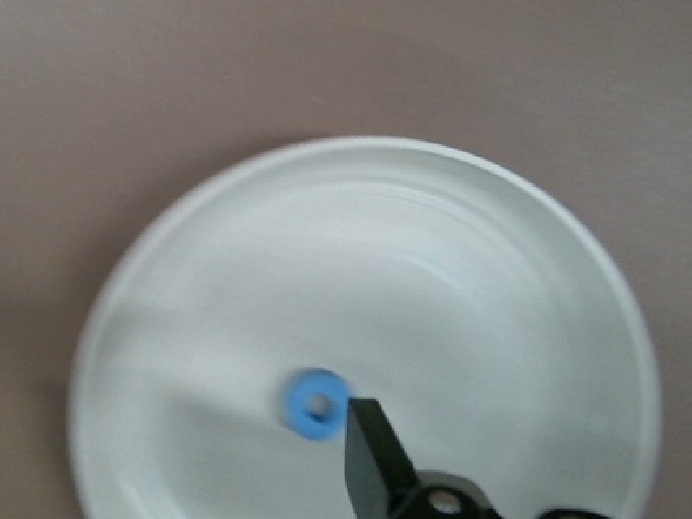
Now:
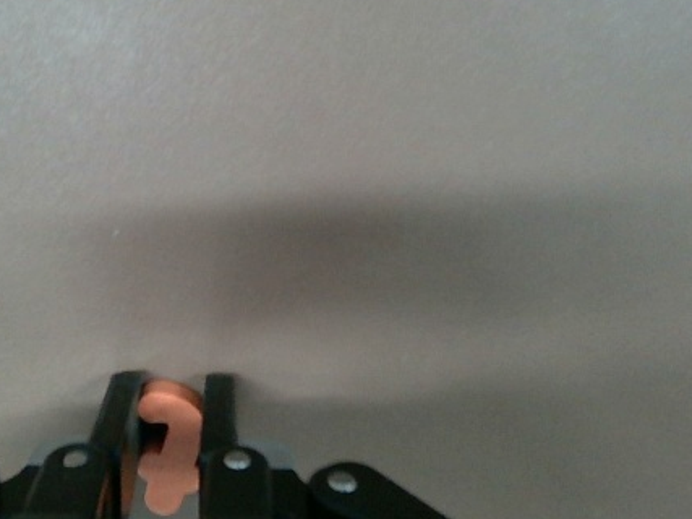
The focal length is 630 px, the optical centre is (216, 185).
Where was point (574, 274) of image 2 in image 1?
out of view
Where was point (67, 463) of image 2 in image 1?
on the gripper
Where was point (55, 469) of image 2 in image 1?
on the gripper
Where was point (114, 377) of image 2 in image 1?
on the gripper
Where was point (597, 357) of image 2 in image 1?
out of view
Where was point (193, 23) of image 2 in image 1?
out of view
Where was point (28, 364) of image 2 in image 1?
out of view
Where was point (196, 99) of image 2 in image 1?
out of view
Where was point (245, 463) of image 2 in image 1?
on the gripper
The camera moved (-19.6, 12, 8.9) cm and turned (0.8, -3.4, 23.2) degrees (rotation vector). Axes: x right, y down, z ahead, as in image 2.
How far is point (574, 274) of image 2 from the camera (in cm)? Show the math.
Match in image 1: out of view, so can't triangulate
Depth ≈ 15.5 cm
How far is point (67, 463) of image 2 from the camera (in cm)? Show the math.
Match in image 1: it moves with the camera, so can't triangulate
Depth ≈ 11.6 cm
